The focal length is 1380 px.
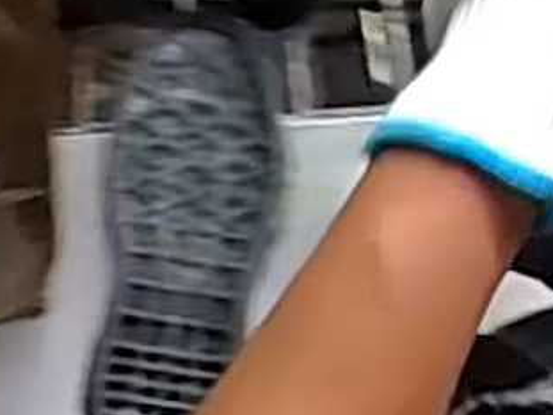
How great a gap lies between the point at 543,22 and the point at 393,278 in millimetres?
84

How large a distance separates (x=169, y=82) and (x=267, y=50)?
0.103 m

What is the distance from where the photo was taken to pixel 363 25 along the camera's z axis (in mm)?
1273

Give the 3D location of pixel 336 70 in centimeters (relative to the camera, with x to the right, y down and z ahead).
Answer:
(5.6, -12.7, 129.4)

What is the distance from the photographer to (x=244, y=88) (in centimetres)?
85.4

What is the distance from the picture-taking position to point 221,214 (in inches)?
32.16

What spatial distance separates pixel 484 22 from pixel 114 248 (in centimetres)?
41.9

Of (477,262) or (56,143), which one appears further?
(56,143)

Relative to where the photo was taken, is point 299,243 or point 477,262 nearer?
point 477,262

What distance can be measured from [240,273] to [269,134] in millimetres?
97

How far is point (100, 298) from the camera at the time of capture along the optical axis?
0.780 meters

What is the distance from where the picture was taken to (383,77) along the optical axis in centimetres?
129.3

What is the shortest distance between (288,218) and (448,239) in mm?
444

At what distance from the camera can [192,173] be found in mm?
828

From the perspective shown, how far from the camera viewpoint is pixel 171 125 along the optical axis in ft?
2.765

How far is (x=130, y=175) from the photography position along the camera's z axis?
0.822 m

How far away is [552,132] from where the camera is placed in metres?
0.396

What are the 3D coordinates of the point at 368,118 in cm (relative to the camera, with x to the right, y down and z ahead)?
(5.8, -5.6, 87.4)

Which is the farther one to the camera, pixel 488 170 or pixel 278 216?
pixel 278 216

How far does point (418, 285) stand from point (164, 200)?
17.59 inches

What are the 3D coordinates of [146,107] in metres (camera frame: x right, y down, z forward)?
(-0.080, -0.061, 0.845)
